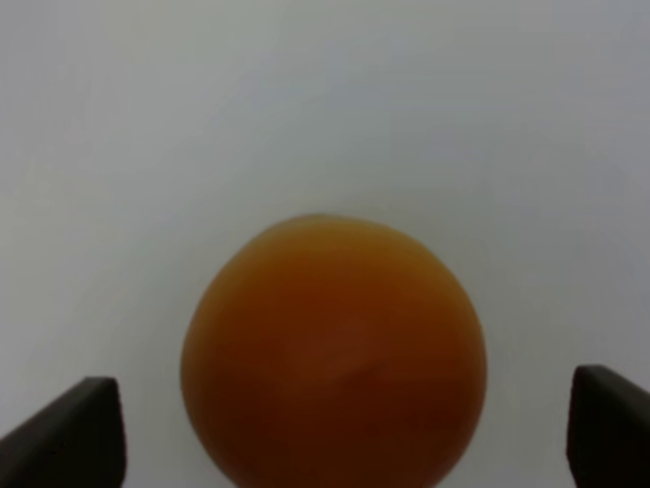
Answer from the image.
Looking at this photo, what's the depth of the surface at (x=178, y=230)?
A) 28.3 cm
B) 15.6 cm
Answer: B) 15.6 cm
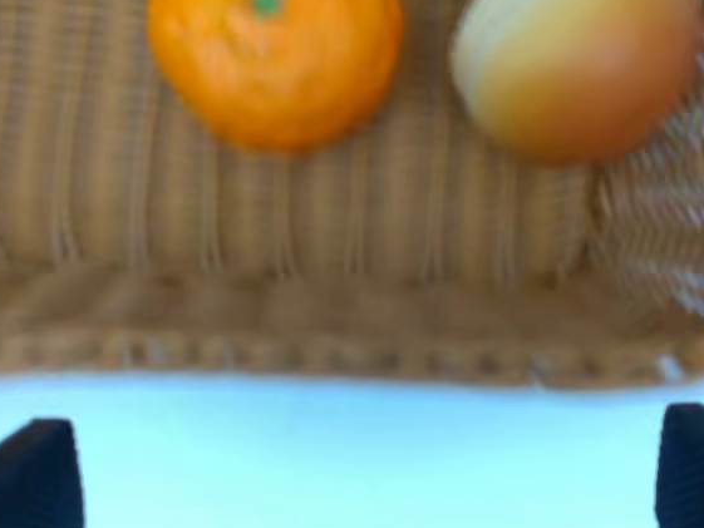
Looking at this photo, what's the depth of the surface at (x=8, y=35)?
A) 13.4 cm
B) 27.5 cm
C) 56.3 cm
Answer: B) 27.5 cm
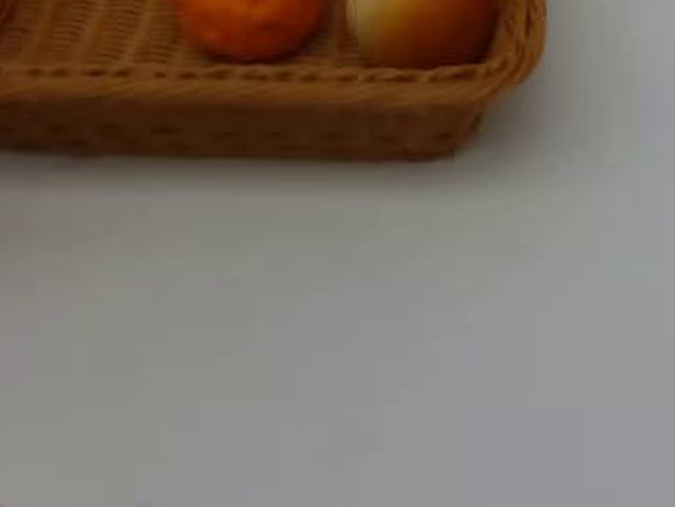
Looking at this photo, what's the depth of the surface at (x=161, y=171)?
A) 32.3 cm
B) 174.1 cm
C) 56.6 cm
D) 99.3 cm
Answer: C) 56.6 cm
